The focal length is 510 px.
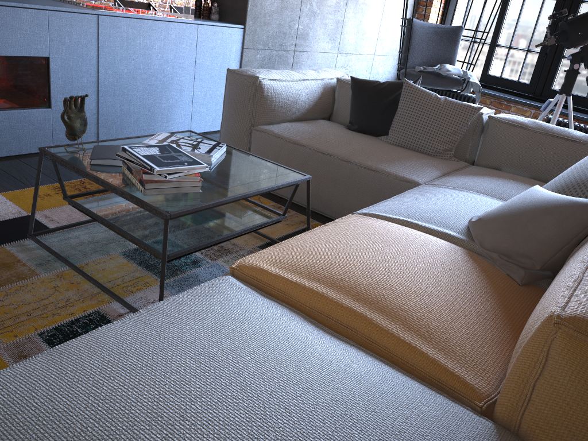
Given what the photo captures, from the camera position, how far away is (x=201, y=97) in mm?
3928

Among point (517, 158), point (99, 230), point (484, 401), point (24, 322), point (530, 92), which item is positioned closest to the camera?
point (484, 401)

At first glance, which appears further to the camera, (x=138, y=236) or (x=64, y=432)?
(x=138, y=236)

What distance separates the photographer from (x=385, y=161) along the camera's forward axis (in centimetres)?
266

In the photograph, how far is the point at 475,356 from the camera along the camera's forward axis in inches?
46.5

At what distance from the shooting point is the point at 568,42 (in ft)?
12.7

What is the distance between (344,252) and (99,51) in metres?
2.40

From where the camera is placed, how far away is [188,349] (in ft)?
3.37

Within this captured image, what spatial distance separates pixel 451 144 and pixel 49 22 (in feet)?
7.74

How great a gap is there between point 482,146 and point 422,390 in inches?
87.2

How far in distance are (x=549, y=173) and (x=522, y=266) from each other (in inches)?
52.6

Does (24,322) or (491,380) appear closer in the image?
(491,380)

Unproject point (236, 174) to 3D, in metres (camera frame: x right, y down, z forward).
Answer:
(-0.23, -0.20, 2.02)

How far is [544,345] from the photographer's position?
94 cm

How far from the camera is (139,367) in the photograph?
0.96m

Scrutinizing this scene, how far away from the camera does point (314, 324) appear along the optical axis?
1.25 metres

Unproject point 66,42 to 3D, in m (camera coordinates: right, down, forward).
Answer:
(-1.32, -1.06, 2.96)

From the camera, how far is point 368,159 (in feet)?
8.77

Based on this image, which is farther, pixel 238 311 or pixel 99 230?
pixel 99 230

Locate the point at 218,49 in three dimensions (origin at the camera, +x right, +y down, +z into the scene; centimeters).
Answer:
(-58, -133, 389)

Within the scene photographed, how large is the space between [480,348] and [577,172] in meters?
1.05

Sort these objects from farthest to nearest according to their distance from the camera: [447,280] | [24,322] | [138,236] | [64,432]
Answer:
[138,236]
[24,322]
[447,280]
[64,432]

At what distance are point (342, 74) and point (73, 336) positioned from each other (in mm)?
2703
